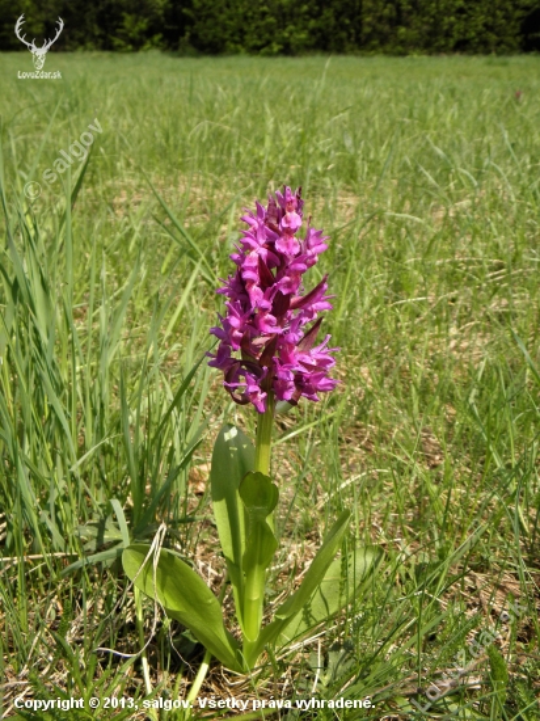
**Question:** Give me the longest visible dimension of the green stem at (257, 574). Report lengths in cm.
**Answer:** 10.5

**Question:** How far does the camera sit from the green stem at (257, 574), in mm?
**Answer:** 438

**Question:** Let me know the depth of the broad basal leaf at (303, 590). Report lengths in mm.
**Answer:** 427

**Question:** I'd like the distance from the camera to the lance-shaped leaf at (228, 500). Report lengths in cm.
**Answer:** 46.2

